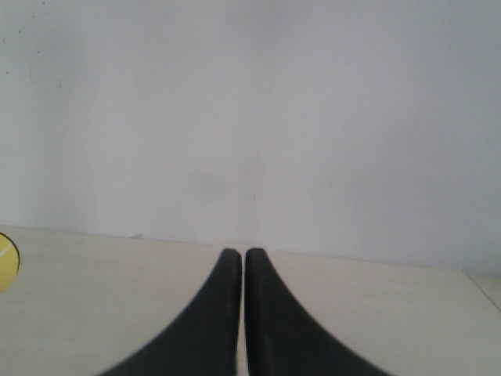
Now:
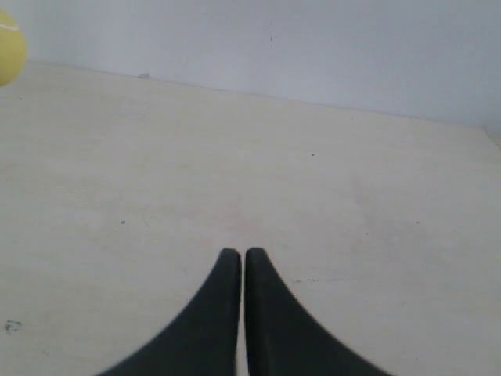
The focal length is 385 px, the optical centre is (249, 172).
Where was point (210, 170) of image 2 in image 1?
hidden
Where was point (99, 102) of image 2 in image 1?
[92, 267]
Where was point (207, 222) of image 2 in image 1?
out of view
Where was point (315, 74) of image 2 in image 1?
[297, 227]
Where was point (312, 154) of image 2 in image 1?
hidden
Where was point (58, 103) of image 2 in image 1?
[52, 272]
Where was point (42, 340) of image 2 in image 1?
out of view
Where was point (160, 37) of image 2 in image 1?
[153, 201]
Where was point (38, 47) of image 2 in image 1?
[39, 215]
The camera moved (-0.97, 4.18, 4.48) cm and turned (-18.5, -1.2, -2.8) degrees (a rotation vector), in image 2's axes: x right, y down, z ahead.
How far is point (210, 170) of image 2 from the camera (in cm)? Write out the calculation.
Match in image 1: hidden, so can't triangulate
Depth ~ 47.0 cm
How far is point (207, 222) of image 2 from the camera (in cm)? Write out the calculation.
Match in image 1: out of view, so can't triangulate
Depth ~ 39.2 cm
